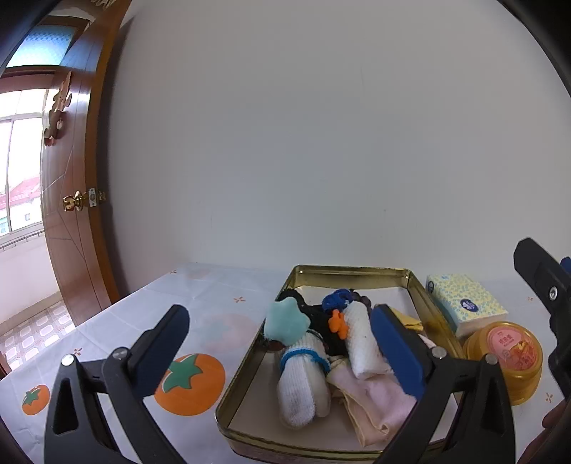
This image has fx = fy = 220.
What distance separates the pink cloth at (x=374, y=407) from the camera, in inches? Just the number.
4.3

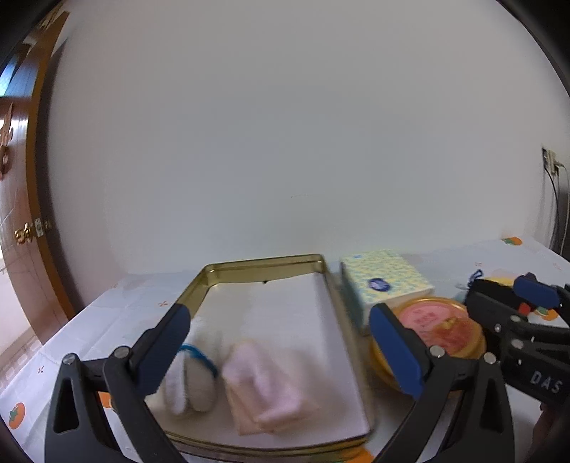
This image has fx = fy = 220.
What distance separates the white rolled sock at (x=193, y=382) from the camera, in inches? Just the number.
5.4

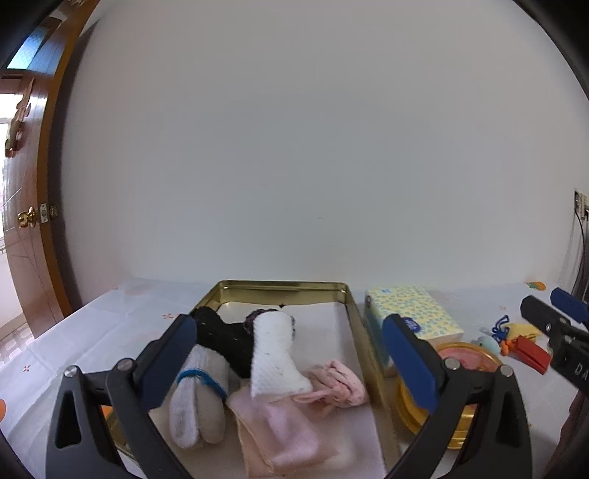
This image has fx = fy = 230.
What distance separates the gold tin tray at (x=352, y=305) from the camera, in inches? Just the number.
10.4

